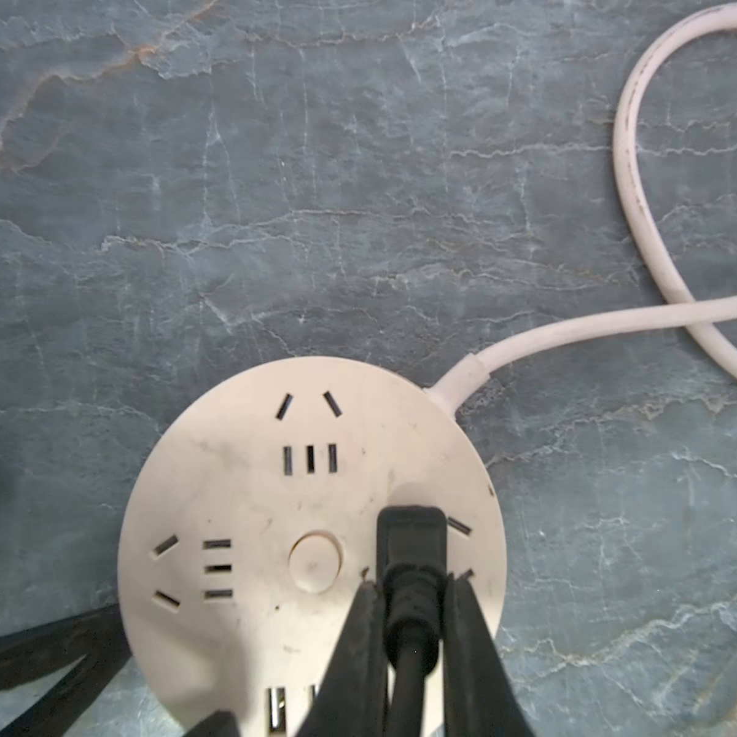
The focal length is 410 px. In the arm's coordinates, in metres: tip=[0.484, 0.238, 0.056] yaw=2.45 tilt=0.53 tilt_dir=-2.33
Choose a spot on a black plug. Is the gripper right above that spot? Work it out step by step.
Black plug: pixel (411, 535)
Where the gripper would land: (416, 601)
Gap right in the image ≈ -0.002 m
Gap up in the image ≈ 0.012 m
Image right, in the arm's axes = (cos(yaw), sin(yaw)) = (cos(2.45), sin(2.45)) = (-0.770, 0.638)
Image up, in the arm's axes = (-sin(yaw), cos(yaw)) = (-0.638, -0.770)
Move = gap right * image right + gap up * image up = -0.002 * (-0.770, 0.638) + 0.012 * (-0.638, -0.770) = (-0.006, -0.011) m
Goal = tip + move = (0.484, 0.238) + (-0.006, -0.011) = (0.478, 0.227) m
Distance to move = sqrt((-0.006)^2 + (-0.011)^2) = 0.013 m
Lined up (within 0.02 m)? 0.013 < 0.02, so yes
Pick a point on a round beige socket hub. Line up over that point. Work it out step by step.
Round beige socket hub: pixel (233, 510)
Where the gripper would land: (416, 601)
Gap right in the image ≈ -0.051 m
Gap up in the image ≈ 0.014 m
Image right, in the arm's axes = (cos(yaw), sin(yaw)) = (cos(2.45), sin(2.45)) = (-0.770, 0.638)
Image up, in the arm's axes = (-sin(yaw), cos(yaw)) = (-0.638, -0.770)
Move = gap right * image right + gap up * image up = -0.051 * (-0.770, 0.638) + 0.014 * (-0.638, -0.770) = (0.030, -0.043) m
Goal = tip + move = (0.484, 0.238) + (0.030, -0.043) = (0.514, 0.195) m
Distance to move = sqrt(0.030^2 + (-0.043)^2) = 0.052 m
Lined up to begin with (within 0.02 m)? 0.052 >= 0.02, so no
